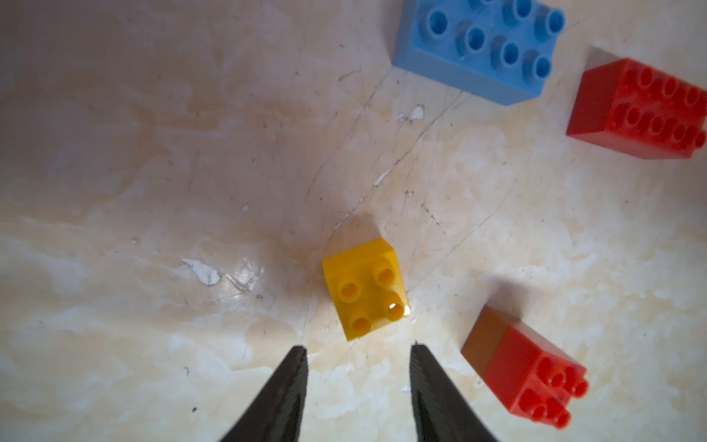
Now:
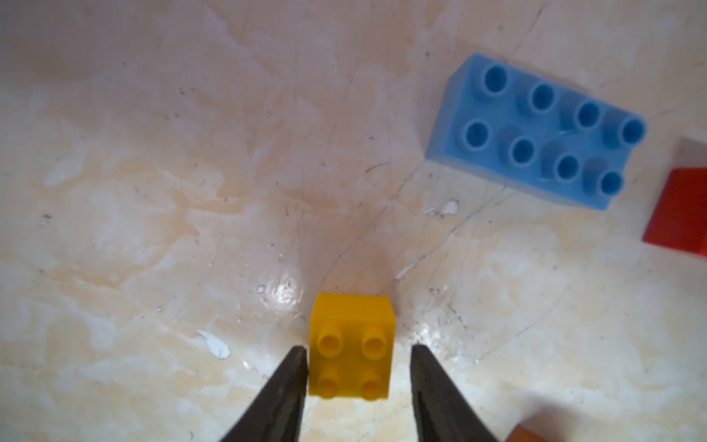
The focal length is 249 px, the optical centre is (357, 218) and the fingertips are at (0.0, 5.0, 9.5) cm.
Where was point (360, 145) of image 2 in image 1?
[331, 52]
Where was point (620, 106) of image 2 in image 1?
[546, 4]
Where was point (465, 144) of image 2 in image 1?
[429, 31]
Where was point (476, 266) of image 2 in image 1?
[442, 166]
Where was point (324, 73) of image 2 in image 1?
out of view
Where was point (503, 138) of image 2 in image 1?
[459, 30]
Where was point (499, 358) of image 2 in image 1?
[467, 248]
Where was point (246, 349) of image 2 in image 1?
[236, 272]
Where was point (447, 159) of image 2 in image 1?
[413, 56]
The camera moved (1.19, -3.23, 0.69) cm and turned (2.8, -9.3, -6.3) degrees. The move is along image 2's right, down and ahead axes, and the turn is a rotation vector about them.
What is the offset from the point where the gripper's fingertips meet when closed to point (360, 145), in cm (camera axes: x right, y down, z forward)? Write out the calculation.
In image 1: (331, 52)
Lens distortion: small
Without the rotation = (331, 52) rotated by (-2.8, 9.3, 6.3) degrees = (389, 69)
Disparity in y = 69 − 145 = -76 px
Pixels from centre = 69 − 218 = -149 px
Depth = (focal length × move down − pixels from centre × move ahead) ÷ disparity = (249 × (-3.23) − (-149) × 0.69) ÷ (-76) = (-804.27 − (-102.81)) ÷ (-76) = -701.46 ÷ (-76) = 9.2 cm
Right of the camera = (x − centre x) × depth ÷ focal length = (360 − 357) × 9.2 ÷ 249 = 0.1 cm
Down from the camera = (y − centre y) × depth ÷ focal length = (145 − 218) × 9.2 ÷ 249 = -2.7 cm
Offset = (right, down, depth) − fingertips = (0.1, -2.7, 9.2) − (0.0, 5.0, 9.5) = (0.1, -7.7, -0.3) cm
If I closed now, would that point be between the fingertips? no
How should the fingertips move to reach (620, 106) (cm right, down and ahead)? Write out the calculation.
In image 1: (546, 4)
Lens distortion: small, but non-square pixels can throw off triangulation
Depth ≈ 10.2 cm
Right of the camera ≈ 10.8 cm
Down from the camera ≈ -4.3 cm
Offset = (right, down, depth) − fingertips = (10.8, -4.3, 10.2) − (0.0, 5.0, 9.5) = (10.8, -9.3, 0.7) cm
If I closed now, would that point be between the fingertips? no
